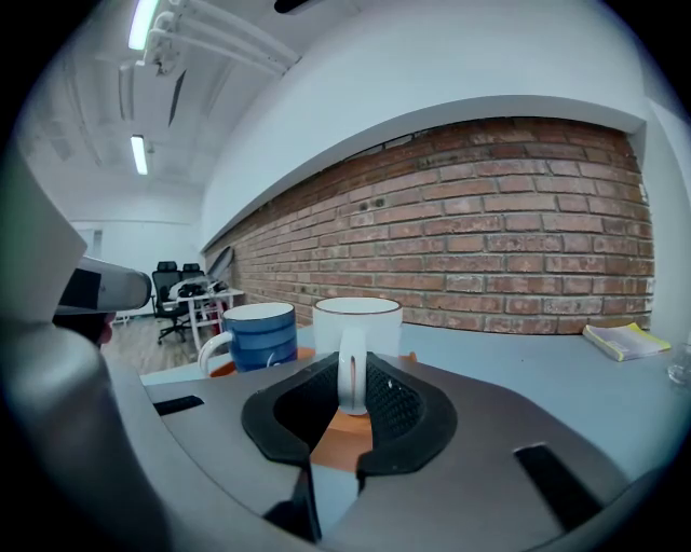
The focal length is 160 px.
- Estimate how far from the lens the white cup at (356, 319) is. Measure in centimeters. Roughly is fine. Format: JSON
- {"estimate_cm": 11}
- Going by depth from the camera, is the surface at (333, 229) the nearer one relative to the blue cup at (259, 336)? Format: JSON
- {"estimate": false}
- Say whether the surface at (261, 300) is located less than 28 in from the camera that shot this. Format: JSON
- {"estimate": false}
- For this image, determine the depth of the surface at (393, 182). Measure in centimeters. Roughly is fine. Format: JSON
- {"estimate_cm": 53}
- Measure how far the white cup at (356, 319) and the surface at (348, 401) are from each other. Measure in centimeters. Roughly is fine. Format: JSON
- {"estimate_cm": 6}
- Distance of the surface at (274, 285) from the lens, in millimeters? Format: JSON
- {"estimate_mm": 1029}
